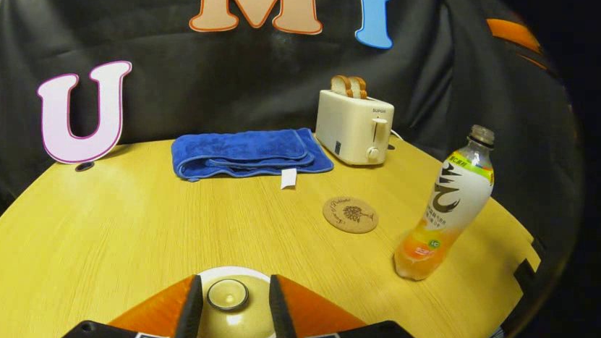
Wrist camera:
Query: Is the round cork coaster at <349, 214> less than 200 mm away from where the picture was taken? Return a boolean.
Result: false
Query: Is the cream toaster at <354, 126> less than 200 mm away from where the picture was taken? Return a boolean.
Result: false
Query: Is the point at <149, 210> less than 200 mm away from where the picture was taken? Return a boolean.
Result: false
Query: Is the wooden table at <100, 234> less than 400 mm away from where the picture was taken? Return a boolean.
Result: true
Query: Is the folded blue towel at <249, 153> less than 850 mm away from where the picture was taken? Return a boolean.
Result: true
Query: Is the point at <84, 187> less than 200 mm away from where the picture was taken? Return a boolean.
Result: false
